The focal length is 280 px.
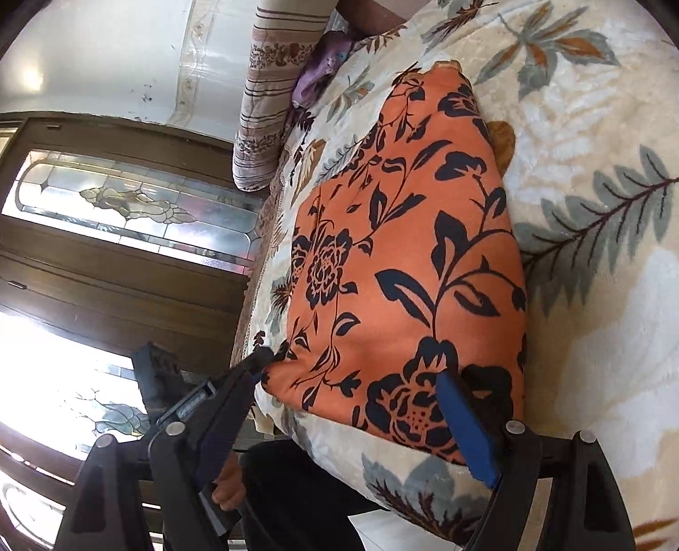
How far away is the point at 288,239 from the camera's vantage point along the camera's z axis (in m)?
0.55

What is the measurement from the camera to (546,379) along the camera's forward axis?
0.335ft

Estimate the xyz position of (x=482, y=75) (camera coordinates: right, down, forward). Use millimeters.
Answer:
(138, -199, 193)

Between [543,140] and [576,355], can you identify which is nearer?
[576,355]

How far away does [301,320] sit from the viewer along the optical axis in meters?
0.26

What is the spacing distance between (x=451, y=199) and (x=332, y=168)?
0.34m

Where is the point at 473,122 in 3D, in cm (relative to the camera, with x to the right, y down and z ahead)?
(8.6, -10.1, 14.5)

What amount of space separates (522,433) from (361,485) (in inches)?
8.41

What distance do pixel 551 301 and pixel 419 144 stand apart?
130 millimetres

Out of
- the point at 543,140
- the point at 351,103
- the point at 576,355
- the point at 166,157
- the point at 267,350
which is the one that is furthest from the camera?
the point at 166,157

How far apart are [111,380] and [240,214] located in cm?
88.0

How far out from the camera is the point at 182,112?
0.98 m

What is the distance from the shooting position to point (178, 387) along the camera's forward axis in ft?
0.82

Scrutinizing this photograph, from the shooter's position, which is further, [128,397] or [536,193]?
[128,397]

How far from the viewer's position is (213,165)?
3.534 ft

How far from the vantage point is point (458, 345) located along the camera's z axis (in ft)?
0.37

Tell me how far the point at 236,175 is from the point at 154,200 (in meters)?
0.46

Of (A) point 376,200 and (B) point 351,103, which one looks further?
(B) point 351,103

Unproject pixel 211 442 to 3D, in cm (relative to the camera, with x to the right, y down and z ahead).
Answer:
(-3.9, 5.0, 6.6)

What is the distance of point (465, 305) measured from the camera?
11.7cm

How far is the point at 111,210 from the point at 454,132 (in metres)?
1.24

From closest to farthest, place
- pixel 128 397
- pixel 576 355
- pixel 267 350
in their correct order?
pixel 576 355 < pixel 267 350 < pixel 128 397

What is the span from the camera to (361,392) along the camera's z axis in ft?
0.53
